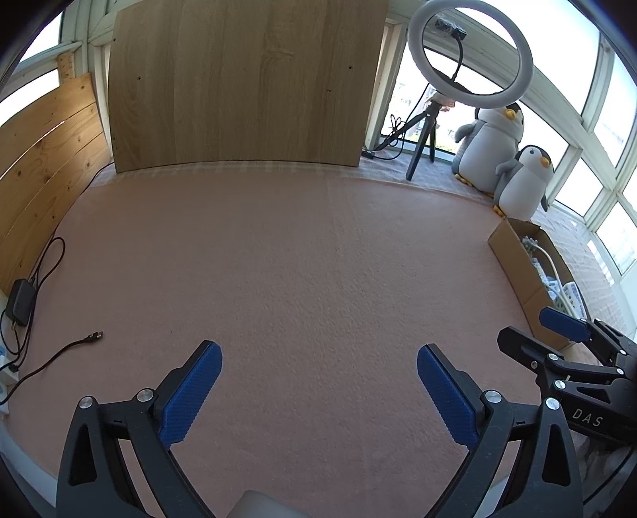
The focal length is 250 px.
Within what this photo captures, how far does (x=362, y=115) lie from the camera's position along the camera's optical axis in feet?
1.308

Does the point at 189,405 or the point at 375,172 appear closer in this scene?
the point at 189,405

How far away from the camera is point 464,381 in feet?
0.238

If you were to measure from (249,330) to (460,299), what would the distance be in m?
0.275

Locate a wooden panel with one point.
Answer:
(43,159)

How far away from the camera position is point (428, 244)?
356 mm

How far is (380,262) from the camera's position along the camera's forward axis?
0.316m

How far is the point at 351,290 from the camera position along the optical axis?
28.4 cm

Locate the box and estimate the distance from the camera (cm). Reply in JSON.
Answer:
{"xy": [517, 259], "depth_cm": 31.5}

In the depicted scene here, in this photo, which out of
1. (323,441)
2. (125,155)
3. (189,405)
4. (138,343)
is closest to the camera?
(189,405)

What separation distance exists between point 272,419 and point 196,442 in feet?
0.251

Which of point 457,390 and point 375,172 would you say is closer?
point 457,390

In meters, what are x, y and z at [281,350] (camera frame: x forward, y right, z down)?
(0.228, -0.037, 0.076)

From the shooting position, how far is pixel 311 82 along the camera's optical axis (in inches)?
13.62

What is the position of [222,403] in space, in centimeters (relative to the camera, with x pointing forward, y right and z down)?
(18.6, -8.8, 11.9)

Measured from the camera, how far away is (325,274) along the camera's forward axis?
0.292m

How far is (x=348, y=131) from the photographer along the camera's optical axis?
421 mm

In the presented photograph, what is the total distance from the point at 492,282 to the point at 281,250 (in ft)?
1.097

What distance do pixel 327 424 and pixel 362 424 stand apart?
0.033 m
